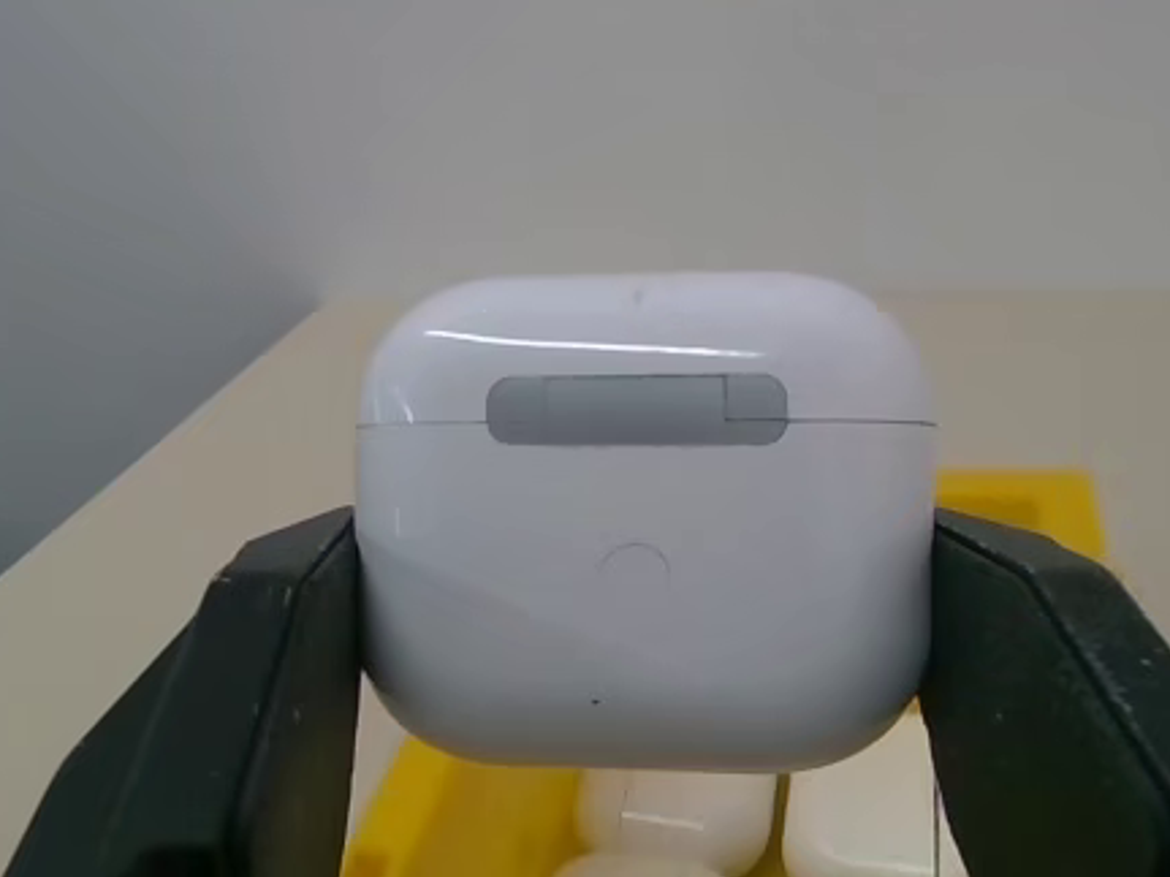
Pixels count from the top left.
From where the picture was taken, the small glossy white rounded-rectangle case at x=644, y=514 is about 8.6cm away.
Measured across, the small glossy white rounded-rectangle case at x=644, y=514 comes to 4.8cm.
